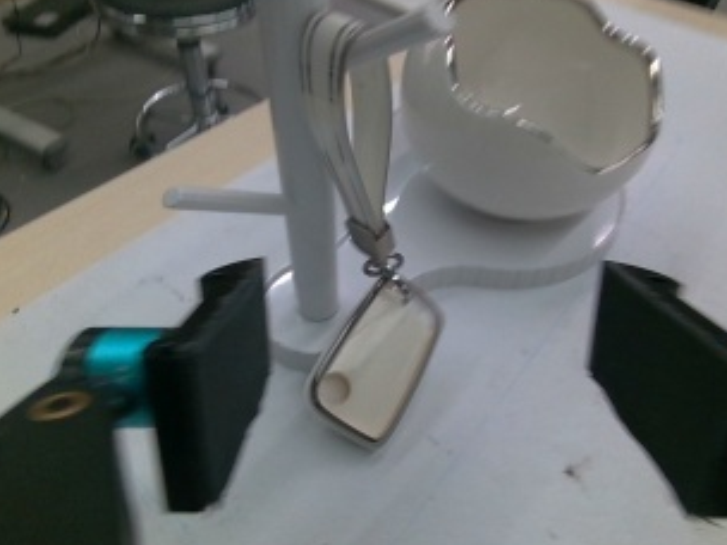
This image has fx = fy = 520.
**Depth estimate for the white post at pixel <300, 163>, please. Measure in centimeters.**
Roughly 17.5 cm.

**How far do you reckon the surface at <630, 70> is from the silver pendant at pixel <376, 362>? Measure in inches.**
Roughly 8.3 in.

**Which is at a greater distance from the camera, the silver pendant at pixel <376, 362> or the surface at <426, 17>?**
The silver pendant at pixel <376, 362>.

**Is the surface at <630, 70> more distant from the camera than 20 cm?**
Yes.

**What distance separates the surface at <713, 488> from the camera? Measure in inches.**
Roughly 2.8 in.

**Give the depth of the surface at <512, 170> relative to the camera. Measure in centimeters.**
Roughly 23.0 cm.

